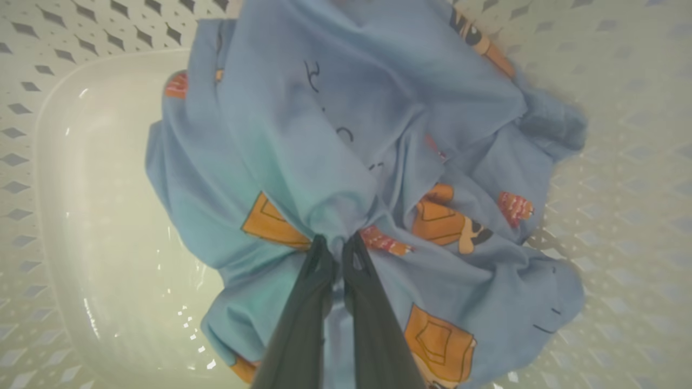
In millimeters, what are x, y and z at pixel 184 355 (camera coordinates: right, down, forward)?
(-88, 93, 144)

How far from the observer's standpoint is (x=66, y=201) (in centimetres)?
13.0

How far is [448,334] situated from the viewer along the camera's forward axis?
110mm

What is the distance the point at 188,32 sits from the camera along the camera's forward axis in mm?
103

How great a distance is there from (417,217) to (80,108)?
0.164 m

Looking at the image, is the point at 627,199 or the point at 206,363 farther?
the point at 206,363

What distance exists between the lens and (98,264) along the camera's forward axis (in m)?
0.136

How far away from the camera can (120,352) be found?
0.141 meters

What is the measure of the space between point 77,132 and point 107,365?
12.6cm

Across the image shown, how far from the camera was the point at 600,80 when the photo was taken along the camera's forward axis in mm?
85

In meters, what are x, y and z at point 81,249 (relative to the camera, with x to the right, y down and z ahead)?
(-0.137, 0.032, 0.134)

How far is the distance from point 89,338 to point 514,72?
0.248 metres

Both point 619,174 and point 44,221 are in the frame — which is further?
point 44,221

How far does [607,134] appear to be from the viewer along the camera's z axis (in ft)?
0.292

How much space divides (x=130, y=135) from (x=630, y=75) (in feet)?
0.667

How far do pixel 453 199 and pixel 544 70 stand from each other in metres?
0.061

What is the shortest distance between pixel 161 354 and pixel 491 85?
0.212m

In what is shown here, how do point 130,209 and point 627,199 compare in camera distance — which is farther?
point 130,209

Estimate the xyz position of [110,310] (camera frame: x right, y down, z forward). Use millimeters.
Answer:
(-127, 67, 140)

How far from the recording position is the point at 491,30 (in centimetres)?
9.8

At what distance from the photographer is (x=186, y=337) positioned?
0.145 meters
